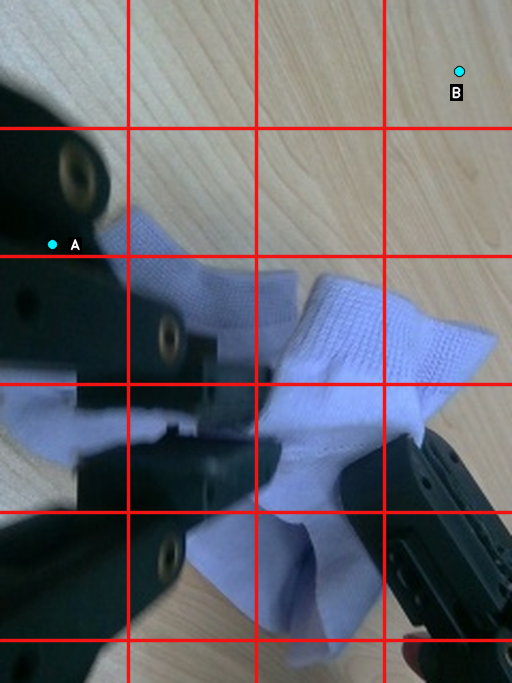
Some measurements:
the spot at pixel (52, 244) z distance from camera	0.06 metres
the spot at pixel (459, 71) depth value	0.23 metres
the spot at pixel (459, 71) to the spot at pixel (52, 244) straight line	0.24 metres
